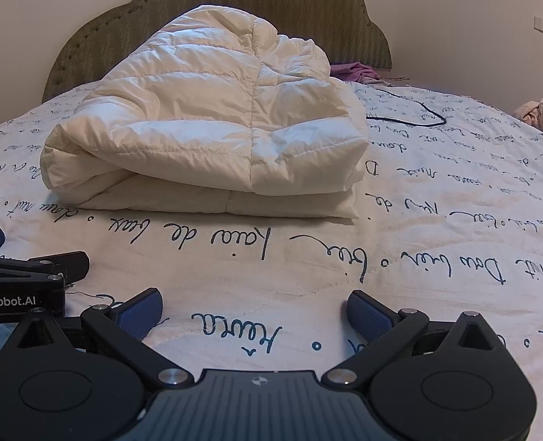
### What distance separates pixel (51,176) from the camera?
15.5cm

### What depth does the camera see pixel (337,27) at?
134.4cm

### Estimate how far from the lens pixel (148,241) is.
17.2cm

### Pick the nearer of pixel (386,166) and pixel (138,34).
Pixel (386,166)

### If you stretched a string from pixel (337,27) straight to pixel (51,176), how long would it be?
168.5cm

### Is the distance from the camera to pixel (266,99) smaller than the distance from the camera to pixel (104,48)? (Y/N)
Y

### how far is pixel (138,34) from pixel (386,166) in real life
104.0cm

